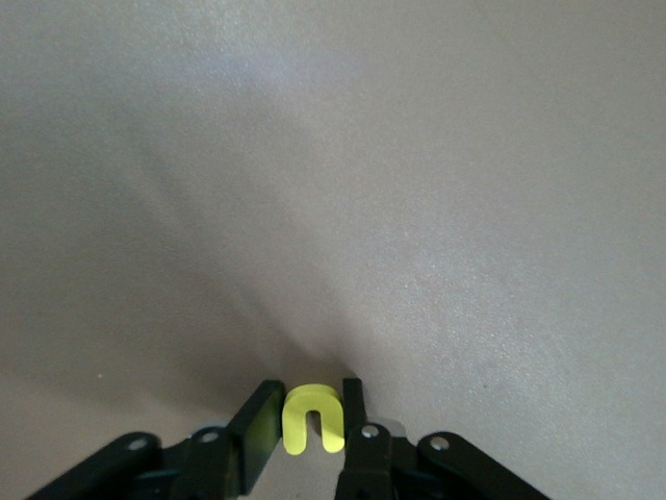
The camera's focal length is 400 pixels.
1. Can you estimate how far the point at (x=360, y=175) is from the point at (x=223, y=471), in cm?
The distance from the point at (x=223, y=471) to the point at (x=360, y=175) is 10 centimetres.
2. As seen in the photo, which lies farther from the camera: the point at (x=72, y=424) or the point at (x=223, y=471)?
Of the point at (x=72, y=424) and the point at (x=223, y=471), the camera is farther from the point at (x=72, y=424).
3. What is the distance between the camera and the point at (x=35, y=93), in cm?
Measured from the camera, the point at (x=35, y=93) is 14 centimetres away.
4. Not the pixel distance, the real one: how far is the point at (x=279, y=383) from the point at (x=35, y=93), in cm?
As the crow flies, the point at (x=279, y=383) to the point at (x=35, y=93) is 14 centimetres.
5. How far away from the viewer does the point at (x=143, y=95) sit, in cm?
The z-distance from the camera to the point at (x=143, y=95) is 14 centimetres.
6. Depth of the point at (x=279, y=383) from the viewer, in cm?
The camera sees the point at (x=279, y=383) at a depth of 15 centimetres.
